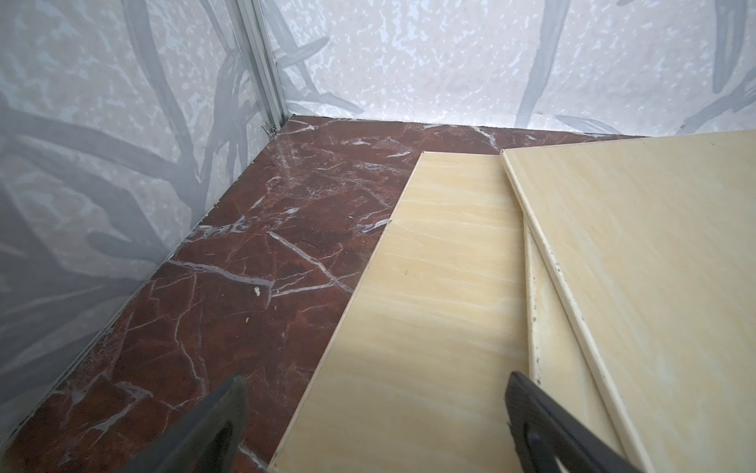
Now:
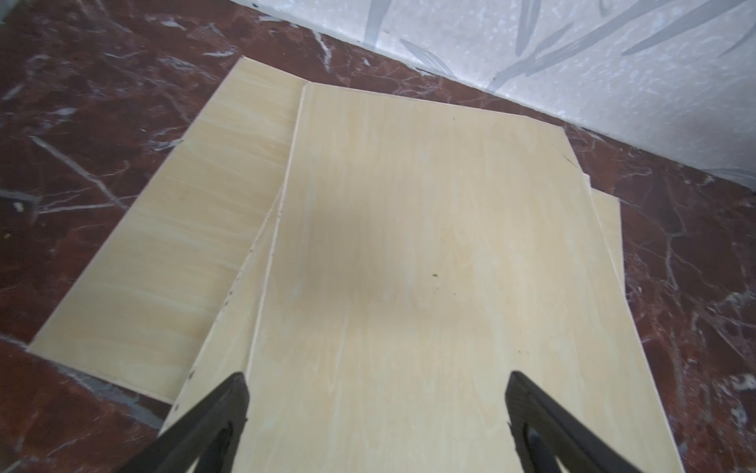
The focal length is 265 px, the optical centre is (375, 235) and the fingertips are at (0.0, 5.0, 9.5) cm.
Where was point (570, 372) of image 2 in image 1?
out of view
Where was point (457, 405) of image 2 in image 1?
out of view
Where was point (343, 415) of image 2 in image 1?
out of view
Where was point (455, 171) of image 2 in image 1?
out of view
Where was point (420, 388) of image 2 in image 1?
out of view
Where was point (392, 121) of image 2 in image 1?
[629, 160]
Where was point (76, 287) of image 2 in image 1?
[315, 379]
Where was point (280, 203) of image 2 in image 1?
[549, 256]
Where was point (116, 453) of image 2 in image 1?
out of view
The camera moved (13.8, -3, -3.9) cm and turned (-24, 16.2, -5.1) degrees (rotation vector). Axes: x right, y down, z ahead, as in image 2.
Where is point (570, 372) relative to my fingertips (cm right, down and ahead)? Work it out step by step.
Same point in image 1: out of view, so can't triangulate
Depth ~ 20.2 cm
Right of the camera ~ 14.9 cm
Down from the camera ~ 9.8 cm
From the fingertips = (right, down, depth) - fingertips = (14.9, 9.8, 20.2) - (0.0, 5.0, 9.5) = (14.9, 4.8, 10.7) cm
Would the fingertips close on that exact spot? no
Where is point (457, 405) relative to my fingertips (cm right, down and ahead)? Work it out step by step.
Same point in image 1: out of view, so can't triangulate
Depth ~ 18.4 cm
Right of the camera ~ 5.7 cm
Down from the camera ~ 11.0 cm
From the fingertips = (right, down, depth) - fingertips = (5.7, 11.0, 18.4) - (0.0, 5.0, 9.5) = (5.7, 6.0, 8.9) cm
Would the fingertips close on that exact spot? no
